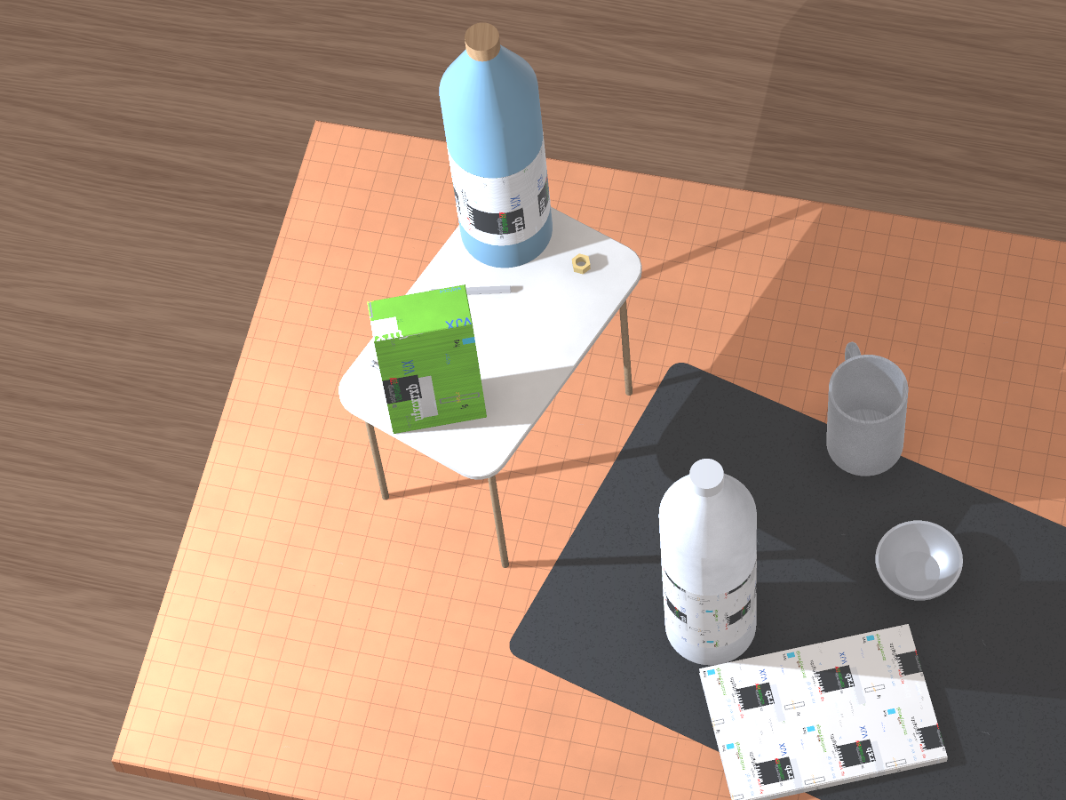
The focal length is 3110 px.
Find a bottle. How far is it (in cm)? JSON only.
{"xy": [709, 564], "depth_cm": 279.0}
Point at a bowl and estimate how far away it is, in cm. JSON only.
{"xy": [918, 560], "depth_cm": 301.7}
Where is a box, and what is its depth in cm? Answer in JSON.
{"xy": [427, 358], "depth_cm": 275.4}
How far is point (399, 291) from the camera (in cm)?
320.8
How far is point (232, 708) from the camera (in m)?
2.99
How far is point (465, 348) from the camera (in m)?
2.75
